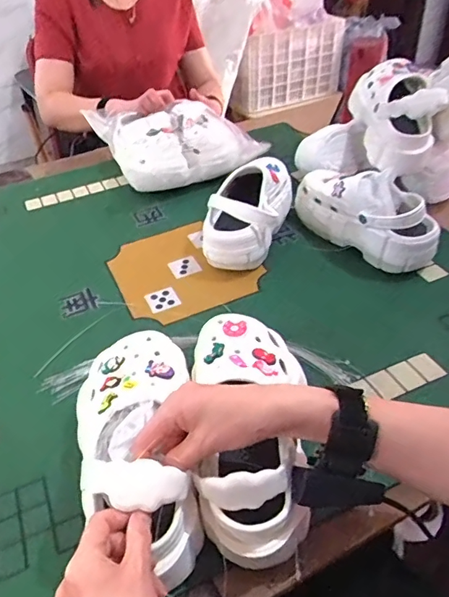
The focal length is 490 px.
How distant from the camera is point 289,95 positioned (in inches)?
105.55

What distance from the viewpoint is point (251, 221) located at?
71.8 centimetres

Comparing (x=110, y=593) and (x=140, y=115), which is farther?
(x=140, y=115)

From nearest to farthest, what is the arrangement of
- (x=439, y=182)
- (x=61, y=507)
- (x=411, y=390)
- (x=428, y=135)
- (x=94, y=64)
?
1. (x=61, y=507)
2. (x=411, y=390)
3. (x=428, y=135)
4. (x=439, y=182)
5. (x=94, y=64)

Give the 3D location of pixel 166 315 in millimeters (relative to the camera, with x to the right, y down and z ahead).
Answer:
(-82, 25, 701)

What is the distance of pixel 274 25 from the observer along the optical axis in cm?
231.1

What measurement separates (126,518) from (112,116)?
837 mm

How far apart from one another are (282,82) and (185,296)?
7.289ft

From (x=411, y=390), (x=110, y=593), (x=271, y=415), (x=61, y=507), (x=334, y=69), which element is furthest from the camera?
(x=334, y=69)

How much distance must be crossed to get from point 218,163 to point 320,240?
25.3 centimetres

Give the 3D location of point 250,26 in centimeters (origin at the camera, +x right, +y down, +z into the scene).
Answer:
(12.7, -131.9, 239.9)

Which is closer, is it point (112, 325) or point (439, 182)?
point (112, 325)

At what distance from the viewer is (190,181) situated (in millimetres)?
927

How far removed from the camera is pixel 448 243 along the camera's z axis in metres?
0.780

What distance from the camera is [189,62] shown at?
49.97 inches

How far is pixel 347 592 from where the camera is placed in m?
0.567

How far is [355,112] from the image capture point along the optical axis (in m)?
0.881

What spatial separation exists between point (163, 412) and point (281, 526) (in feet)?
0.450

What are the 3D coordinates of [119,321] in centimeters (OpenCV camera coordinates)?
(-15.1, 3.3, 70.6)

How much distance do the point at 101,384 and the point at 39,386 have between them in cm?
14.1

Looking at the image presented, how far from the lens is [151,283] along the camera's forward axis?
75.8cm

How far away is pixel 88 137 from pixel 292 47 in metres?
1.608

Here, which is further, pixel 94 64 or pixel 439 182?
pixel 94 64
